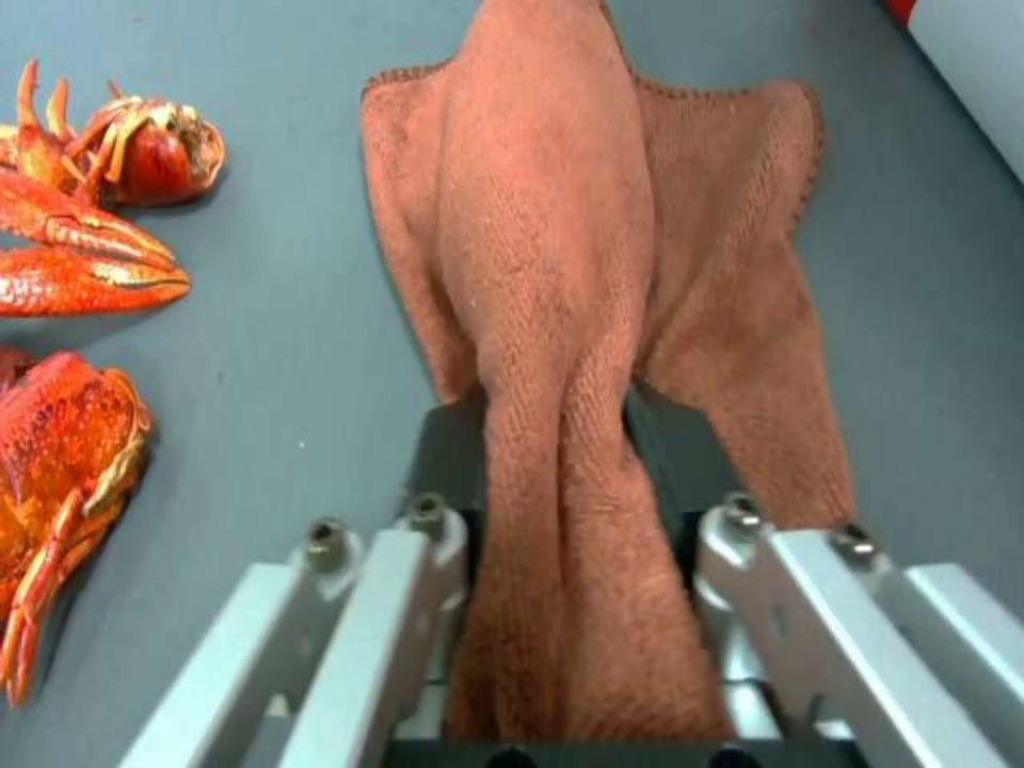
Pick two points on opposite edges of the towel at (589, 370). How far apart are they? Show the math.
True span ≈ 9.6 cm
Opposite edges: (434, 383), (821, 351)
Apparent span = √((821 − 434)² + (383 − 351)²) = 388 px
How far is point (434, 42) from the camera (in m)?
0.209
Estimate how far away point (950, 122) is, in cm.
16.9
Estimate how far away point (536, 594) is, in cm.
9.1
